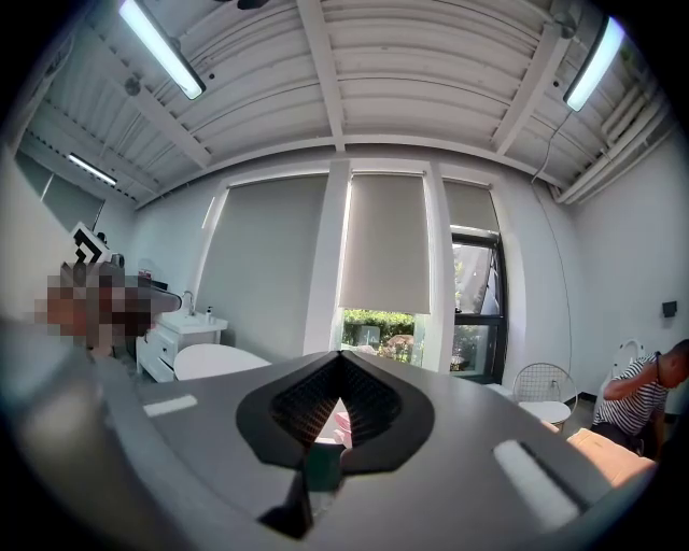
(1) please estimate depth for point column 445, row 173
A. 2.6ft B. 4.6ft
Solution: B
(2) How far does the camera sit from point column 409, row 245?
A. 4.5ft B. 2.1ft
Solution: A
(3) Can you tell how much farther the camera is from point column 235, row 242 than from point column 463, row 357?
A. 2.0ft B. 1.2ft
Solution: B
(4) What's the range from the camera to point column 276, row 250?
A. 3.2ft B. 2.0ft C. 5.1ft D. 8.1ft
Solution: C
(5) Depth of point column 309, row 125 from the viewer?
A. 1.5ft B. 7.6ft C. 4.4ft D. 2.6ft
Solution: C
